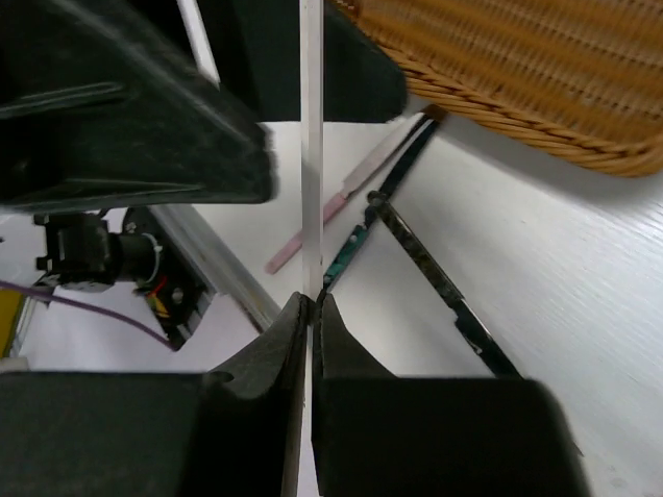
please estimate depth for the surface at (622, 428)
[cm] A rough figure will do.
24 centimetres

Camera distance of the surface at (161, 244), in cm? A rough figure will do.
53 centimetres

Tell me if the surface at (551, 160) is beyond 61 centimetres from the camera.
nope

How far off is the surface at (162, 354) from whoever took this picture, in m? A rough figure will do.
0.53 metres

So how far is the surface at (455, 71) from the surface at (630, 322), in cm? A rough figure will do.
21 centimetres

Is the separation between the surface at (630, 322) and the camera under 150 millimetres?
nope

